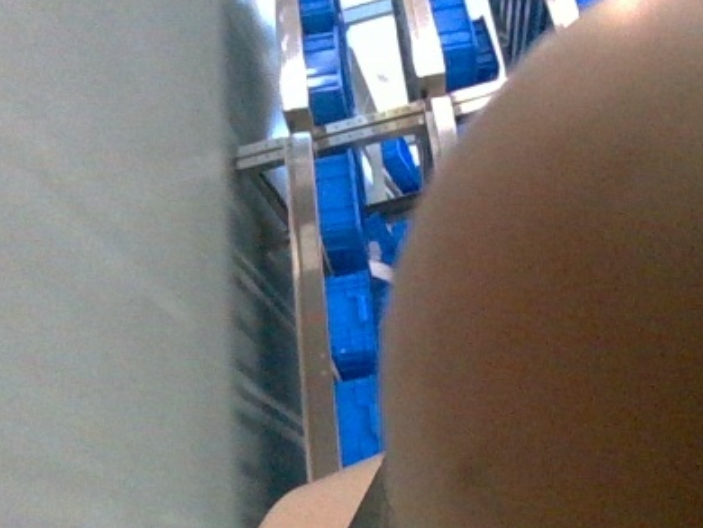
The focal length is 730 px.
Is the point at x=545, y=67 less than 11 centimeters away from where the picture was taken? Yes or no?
yes
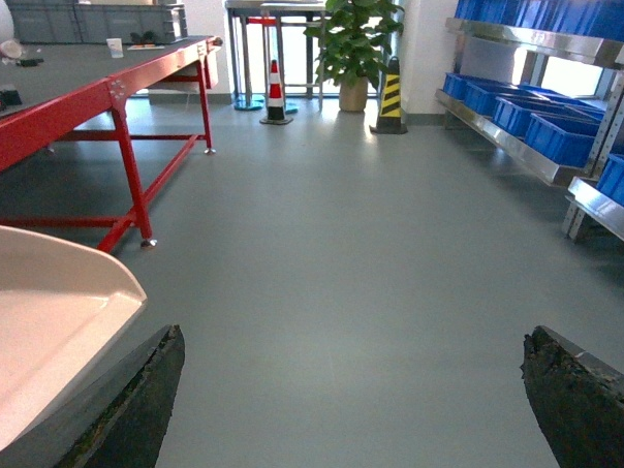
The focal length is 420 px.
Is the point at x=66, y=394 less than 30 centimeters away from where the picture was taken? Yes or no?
yes
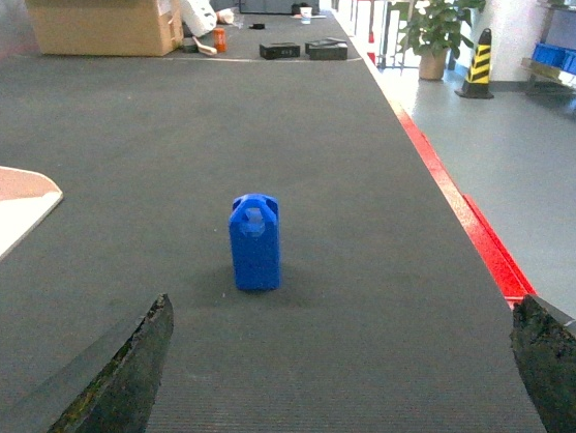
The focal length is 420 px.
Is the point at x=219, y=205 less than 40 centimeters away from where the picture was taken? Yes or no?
no
